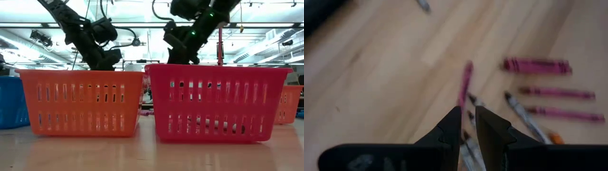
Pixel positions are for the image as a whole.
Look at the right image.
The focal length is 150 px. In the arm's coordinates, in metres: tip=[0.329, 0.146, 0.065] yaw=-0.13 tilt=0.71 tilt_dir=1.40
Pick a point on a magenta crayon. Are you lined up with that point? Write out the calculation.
Magenta crayon: at (465, 85)
Spot straight below the gripper: (463, 125)
Offset right in the image ≈ 0.002 m
Offset up in the image ≈ 0.047 m
Image right, in the arm's axes = (cos(yaw), sin(yaw)) = (cos(-0.13), sin(-0.13)) = (0.992, -0.130)
Image up, in the arm's axes = (-sin(yaw), cos(yaw)) = (0.130, 0.992)
Move = offset right × image right + offset up × image up = 0.002 × (0.992, -0.130) + 0.047 × (0.130, 0.992) = (0.008, 0.046) m
Target = tip + move = (0.329, 0.146) + (0.008, 0.046) = (0.337, 0.192) m
Distance to move = √(0.008² + 0.046²) = 0.047 m
Lined up (within 0.02 m)? 0.047 ≥ 0.02, so no
